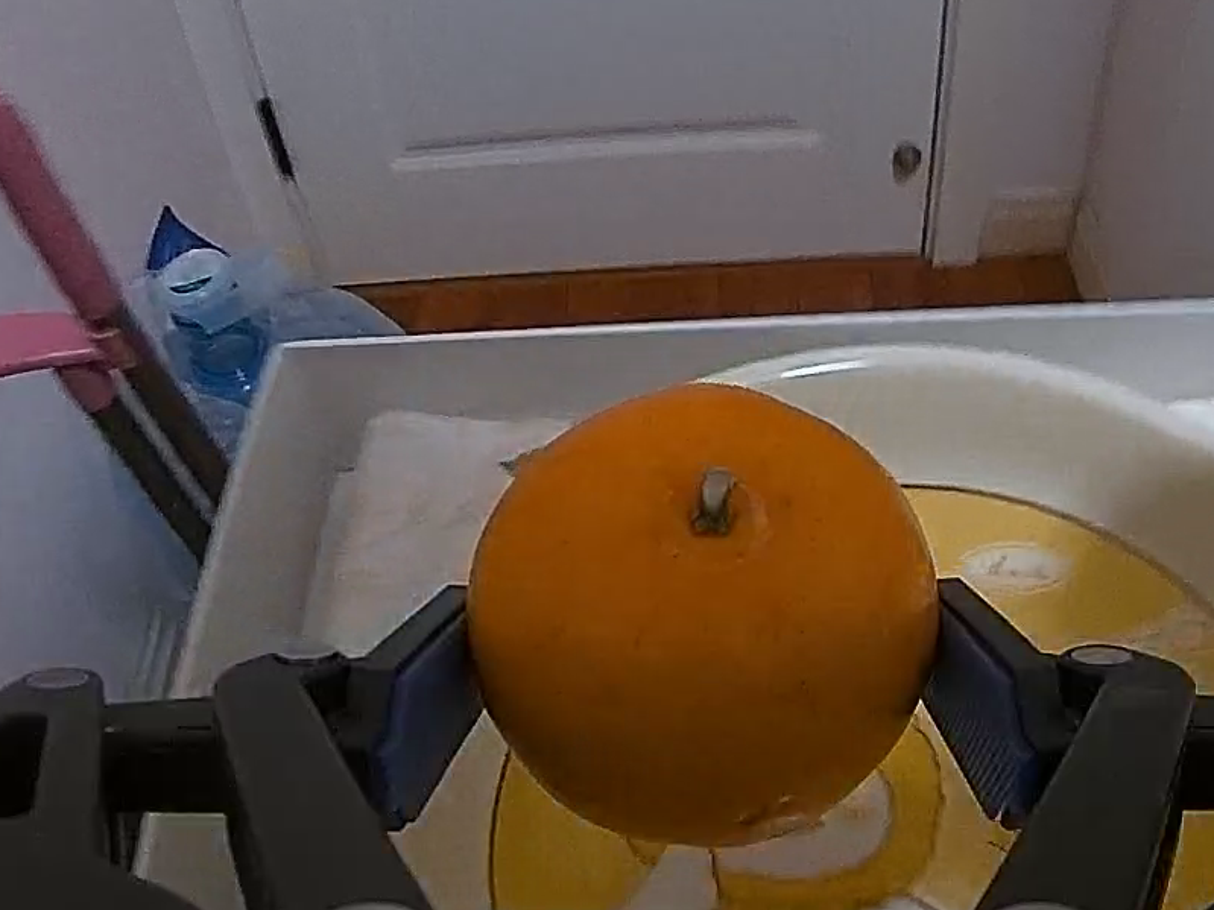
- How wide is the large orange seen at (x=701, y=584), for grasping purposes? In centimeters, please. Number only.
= 5.5
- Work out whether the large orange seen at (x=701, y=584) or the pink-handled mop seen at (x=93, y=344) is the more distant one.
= pink-handled mop
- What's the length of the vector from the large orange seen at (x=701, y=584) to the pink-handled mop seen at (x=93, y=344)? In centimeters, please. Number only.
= 34.6
